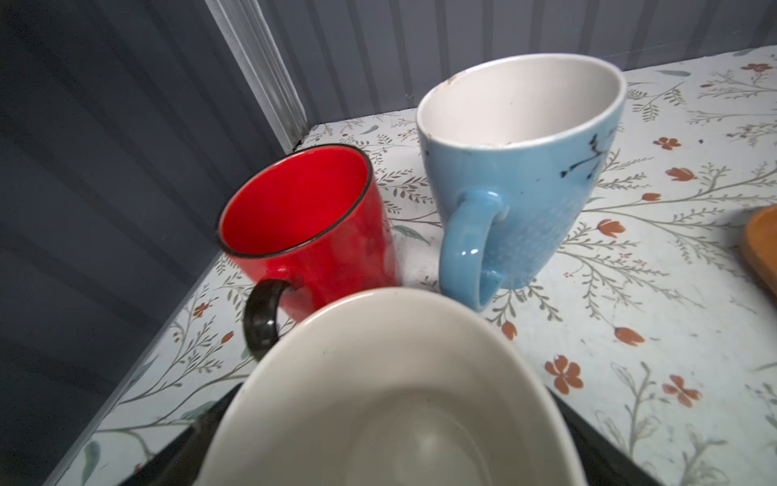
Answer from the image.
Hand frame: the blue mug at (x=525, y=189)'s up/down offset from the tool axis (mm)? Positive means down. -> -58
How far does the hand need to go straight ahead to be even with the blue mug at (x=525, y=189) (mm)? -> 39
left or right to line up w/ the blue mug at (x=525, y=189)? -> right
